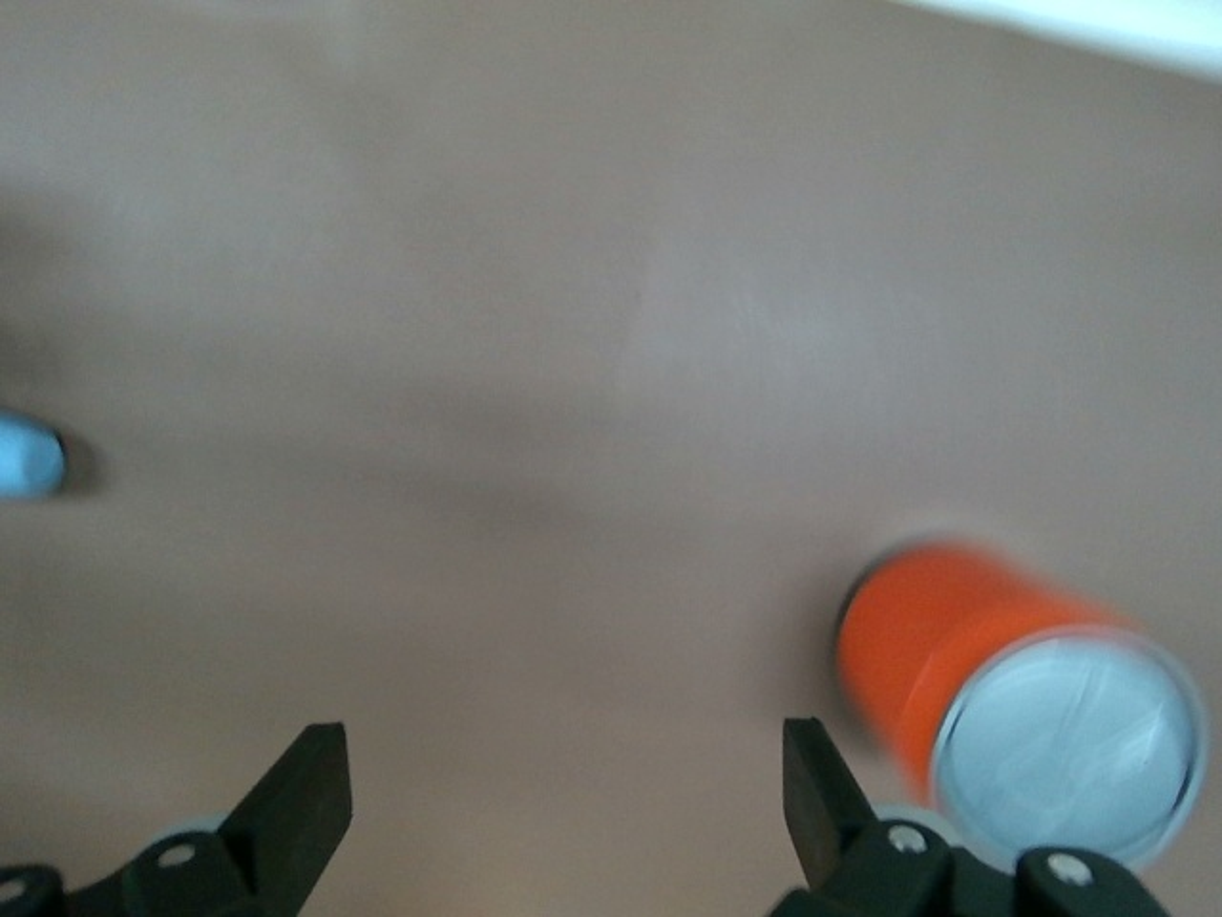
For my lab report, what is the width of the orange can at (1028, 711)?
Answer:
17.2 cm.
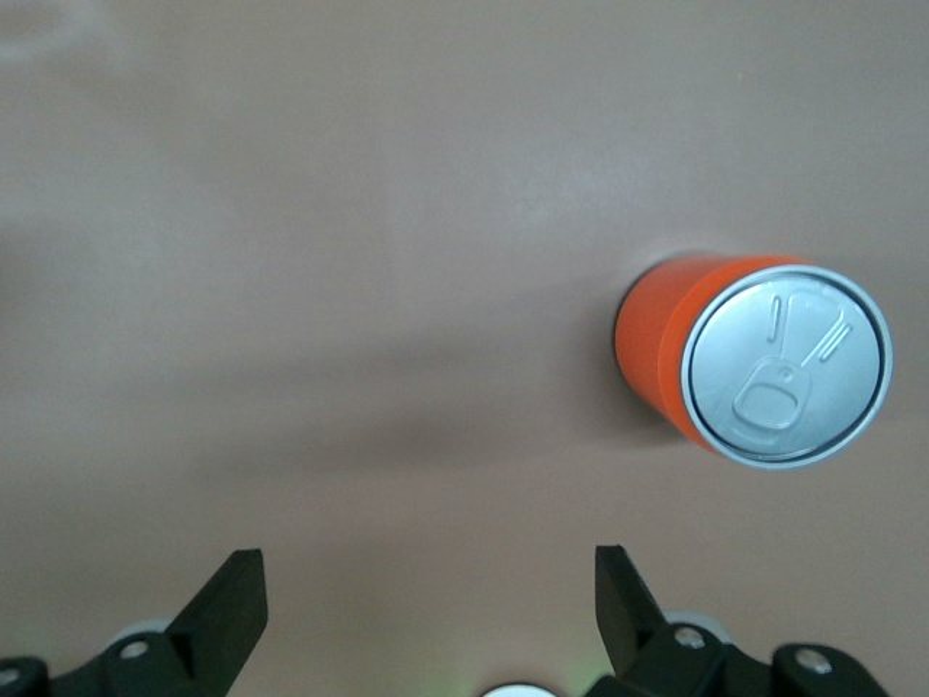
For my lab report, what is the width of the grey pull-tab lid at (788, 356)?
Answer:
16.3 cm.
